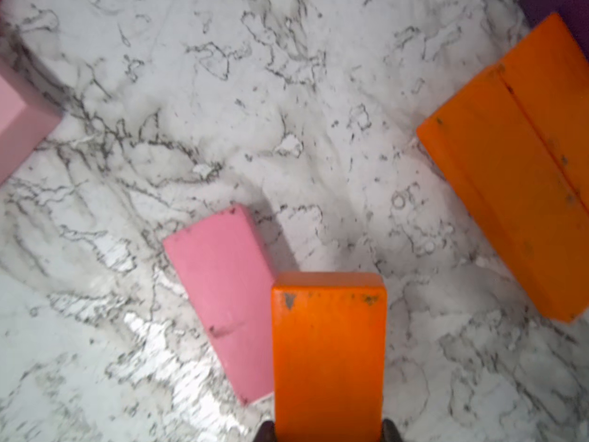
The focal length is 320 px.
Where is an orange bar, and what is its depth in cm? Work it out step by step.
Pixel: (327, 307)
Endpoints: (275, 413), (381, 413)
Size in the image = 381 - 275 = 106 px
True size ≈ 2.7 cm
Depth = focal length * true size / size in the image = 320 * 2.7 / 106 = 8.2 cm
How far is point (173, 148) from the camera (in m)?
0.12
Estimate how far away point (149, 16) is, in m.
0.11
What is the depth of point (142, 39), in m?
0.11
